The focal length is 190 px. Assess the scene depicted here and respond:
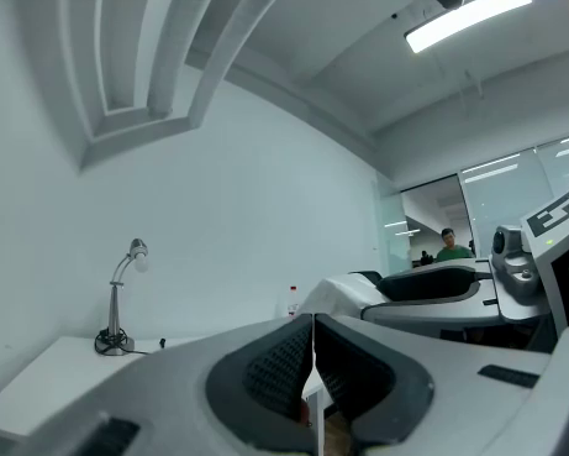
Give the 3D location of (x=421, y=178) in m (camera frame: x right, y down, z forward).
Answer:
(1.889, -0.695, 2.124)

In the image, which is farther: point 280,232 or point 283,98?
point 283,98

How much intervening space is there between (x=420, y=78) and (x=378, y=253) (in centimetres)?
232.6

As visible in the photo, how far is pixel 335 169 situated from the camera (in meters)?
1.65

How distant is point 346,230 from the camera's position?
5.166 feet

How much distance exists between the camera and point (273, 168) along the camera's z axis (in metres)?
1.25

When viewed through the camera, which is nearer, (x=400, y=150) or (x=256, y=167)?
(x=256, y=167)

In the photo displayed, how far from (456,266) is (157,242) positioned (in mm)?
1002

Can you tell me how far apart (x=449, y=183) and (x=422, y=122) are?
3.320ft

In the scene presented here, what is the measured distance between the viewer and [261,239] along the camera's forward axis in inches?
43.38

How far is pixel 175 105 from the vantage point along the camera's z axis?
3.037 feet

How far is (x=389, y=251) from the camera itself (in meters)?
1.98

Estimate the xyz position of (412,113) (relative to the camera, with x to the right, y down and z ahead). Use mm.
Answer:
(1924, -1793, 2170)

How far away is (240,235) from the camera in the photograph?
1.03m

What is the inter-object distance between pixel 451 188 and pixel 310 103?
2521 mm

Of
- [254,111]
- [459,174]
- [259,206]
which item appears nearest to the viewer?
[259,206]

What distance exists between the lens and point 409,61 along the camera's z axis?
4.658 feet

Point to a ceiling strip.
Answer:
(468, 16)
